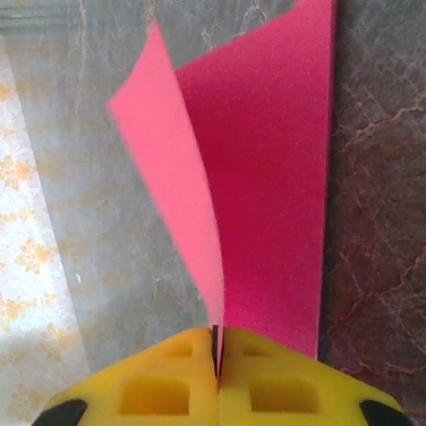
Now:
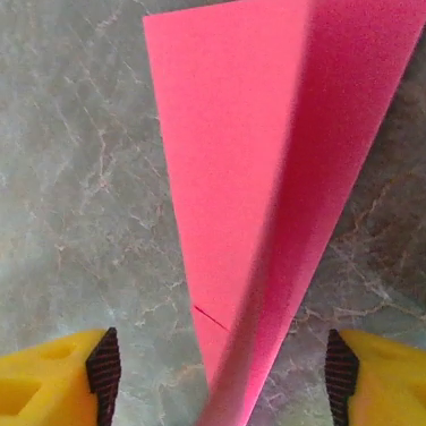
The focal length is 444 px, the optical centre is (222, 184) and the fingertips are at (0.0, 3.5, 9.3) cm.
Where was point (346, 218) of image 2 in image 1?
[392, 272]
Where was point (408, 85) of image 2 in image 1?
out of view
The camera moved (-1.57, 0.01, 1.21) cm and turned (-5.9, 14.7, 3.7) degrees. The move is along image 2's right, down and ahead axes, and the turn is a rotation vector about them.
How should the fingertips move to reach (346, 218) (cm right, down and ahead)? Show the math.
In image 1: (392, 272)
Lens distortion: small
Corrected for the turn = (392, 272) rotated by (5.9, -14.7, -3.7) degrees = (273, 214)
Parallax in x = 273 - 346 = -73 px
Pixels from centre = 273 - 222 = 51 px
Depth = (focal length * move right - pixels from centre * move ahead) / parallax = (444 * (-1.57) - 51 * 1.21) / (-73) = (-697.08 - 61.71) / (-73) = -758.79 / (-73) = 10.4 cm
Right of the camera = (x - centre x) * depth / focal length = (346 - 222) * 10.4 / 444 = 2.9 cm
Down from the camera = (y - centre y) * depth / focal length = (218 - 184) * 10.4 / 444 = 0.8 cm
Offset = (right, down, depth) - fingertips = (2.9, 0.8, 10.4) - (0.0, 3.5, 9.3) = (2.9, -2.7, 1.1) cm
Between the fingers? no
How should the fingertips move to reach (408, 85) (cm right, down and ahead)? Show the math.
In image 1: out of view, so can't triangulate
Depth ~ 8.4 cm
Right of the camera = (x - centre x) * depth / focal length = (408 - 222) * 8.4 / 444 = 3.5 cm
Down from the camera = (y - centre y) * depth / focal length = (85 - 184) * 8.4 / 444 = -1.9 cm
Offset = (right, down, depth) - fingertips = (3.5, -1.9, 8.4) - (0.0, 3.5, 9.3) = (3.5, -5.4, -0.9) cm
Between the fingers? no
